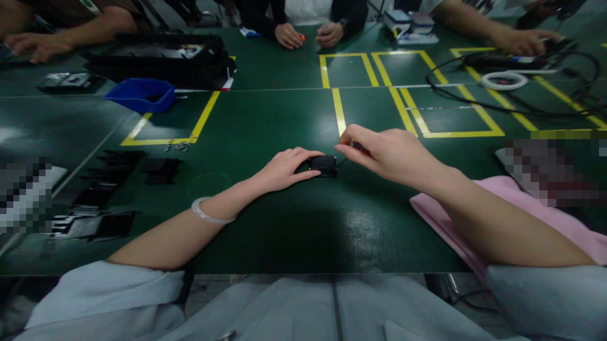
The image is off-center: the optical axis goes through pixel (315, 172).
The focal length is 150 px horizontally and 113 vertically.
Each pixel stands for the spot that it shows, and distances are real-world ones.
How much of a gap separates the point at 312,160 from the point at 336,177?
0.224 ft

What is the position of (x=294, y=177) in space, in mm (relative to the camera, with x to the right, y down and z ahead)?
(-38, 12, 274)

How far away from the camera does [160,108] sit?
423mm

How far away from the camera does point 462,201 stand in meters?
0.16

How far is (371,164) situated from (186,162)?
393 mm

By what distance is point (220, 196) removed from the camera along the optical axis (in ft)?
0.78

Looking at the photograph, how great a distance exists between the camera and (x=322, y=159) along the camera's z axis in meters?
0.29

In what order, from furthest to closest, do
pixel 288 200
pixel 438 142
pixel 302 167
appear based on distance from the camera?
pixel 438 142 > pixel 302 167 > pixel 288 200

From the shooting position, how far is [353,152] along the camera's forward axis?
179 millimetres

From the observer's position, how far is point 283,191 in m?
0.29

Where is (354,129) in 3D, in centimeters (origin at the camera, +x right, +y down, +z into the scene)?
(4.2, -6.2, 16.2)

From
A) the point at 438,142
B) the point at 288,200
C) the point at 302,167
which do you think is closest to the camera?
the point at 288,200

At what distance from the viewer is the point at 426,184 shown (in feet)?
0.51

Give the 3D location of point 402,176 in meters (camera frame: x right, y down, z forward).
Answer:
(0.093, 0.007, 0.159)

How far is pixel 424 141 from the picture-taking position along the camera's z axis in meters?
0.36

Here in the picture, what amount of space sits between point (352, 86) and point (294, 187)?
470 millimetres

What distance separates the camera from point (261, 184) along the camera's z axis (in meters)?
0.25

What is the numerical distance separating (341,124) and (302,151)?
0.18 m

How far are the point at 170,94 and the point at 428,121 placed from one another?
71.8 centimetres

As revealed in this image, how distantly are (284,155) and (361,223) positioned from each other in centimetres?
21.9

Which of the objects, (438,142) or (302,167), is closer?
(302,167)
